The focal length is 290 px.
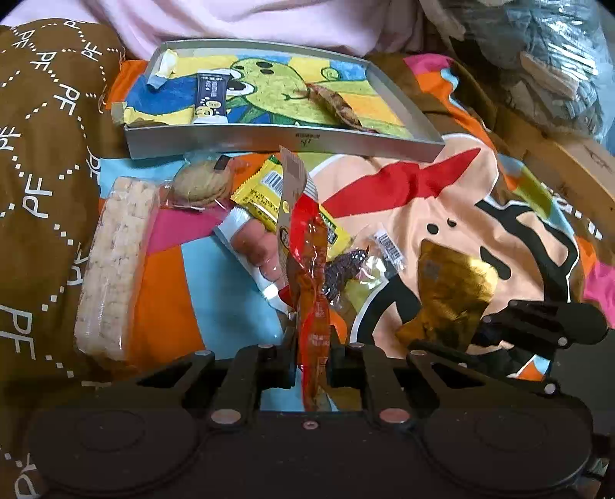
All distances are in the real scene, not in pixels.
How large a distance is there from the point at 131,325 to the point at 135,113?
18.5cm

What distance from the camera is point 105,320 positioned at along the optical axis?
0.131 meters

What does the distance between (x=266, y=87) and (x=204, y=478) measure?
15.36 inches

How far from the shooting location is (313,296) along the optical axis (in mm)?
116

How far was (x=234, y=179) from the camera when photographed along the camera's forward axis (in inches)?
8.70

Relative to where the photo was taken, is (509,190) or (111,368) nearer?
(111,368)

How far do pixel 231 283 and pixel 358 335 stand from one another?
0.336 feet

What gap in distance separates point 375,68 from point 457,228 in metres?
0.318

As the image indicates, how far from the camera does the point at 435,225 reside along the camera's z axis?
28.0 cm

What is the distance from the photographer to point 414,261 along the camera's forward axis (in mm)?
268

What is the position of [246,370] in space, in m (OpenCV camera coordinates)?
(-0.020, 0.033, 0.083)

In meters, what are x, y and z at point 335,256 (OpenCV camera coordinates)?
(0.021, -0.006, 0.242)

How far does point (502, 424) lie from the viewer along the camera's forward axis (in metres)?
0.047

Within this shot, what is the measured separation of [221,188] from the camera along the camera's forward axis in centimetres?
20.9

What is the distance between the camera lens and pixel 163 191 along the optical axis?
202 millimetres

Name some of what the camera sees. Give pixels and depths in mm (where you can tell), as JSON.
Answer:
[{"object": "wrapped round biscuit", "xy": [203, 182], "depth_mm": 206}, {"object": "red snack packet", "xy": [308, 268], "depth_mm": 118}, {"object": "brown patterned cushion", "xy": [42, 153]}, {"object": "puffed rice bar", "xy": [115, 264], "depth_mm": 145}, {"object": "brown dried snack", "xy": [334, 105], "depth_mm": 299}, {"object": "dark blue bar", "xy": [211, 98], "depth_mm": 259}]

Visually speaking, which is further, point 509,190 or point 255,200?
point 509,190
